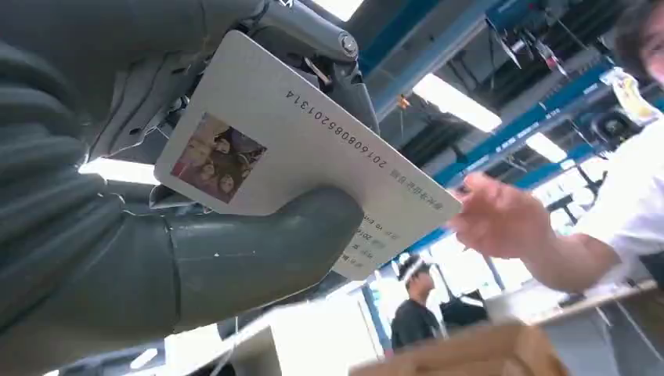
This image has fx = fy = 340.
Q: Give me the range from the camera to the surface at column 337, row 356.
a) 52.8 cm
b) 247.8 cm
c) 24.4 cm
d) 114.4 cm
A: a
